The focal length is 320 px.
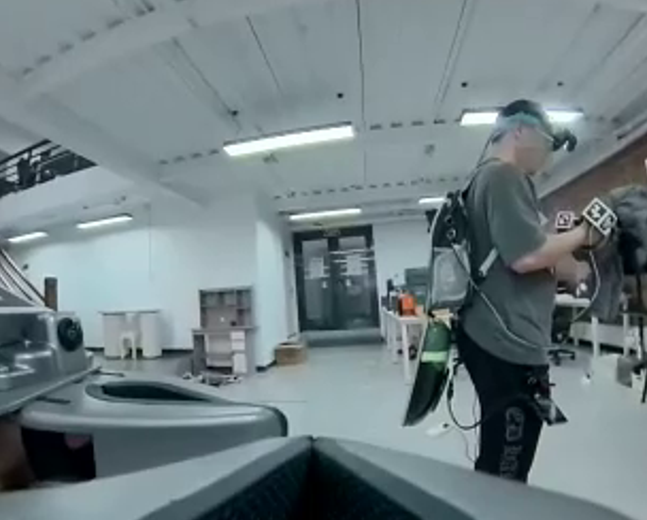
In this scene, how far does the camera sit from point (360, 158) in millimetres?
3538

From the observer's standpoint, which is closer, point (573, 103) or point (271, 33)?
point (271, 33)

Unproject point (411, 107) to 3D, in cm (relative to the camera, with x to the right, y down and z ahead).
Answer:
(76.7, -132.9, 262.5)

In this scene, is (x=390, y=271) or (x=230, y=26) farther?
(x=390, y=271)

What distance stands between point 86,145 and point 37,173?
235.7 cm

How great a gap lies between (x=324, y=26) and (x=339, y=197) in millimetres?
2658

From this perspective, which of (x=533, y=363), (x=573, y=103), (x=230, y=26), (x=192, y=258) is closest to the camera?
(x=533, y=363)

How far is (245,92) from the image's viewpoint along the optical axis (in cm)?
227.8

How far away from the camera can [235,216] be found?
3988 mm

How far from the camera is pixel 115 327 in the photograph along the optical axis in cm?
387.5

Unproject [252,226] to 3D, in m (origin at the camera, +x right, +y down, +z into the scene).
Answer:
(-0.891, -0.415, 3.973)

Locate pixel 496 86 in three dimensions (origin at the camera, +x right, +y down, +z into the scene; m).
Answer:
(1.416, -1.431, 2.294)

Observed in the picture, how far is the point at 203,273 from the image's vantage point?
398.5cm

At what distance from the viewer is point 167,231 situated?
4.014m

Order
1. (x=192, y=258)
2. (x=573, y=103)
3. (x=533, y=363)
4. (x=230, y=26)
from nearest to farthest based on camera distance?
1. (x=533, y=363)
2. (x=230, y=26)
3. (x=573, y=103)
4. (x=192, y=258)

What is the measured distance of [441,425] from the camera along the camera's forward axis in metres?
1.899

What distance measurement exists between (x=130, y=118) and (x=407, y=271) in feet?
9.610

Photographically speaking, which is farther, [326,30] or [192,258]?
[192,258]

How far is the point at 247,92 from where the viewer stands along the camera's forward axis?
2280mm

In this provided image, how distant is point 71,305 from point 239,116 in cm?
382.0

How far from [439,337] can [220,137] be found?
107.44 inches

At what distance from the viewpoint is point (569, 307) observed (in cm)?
325.9

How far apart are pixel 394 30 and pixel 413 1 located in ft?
0.818
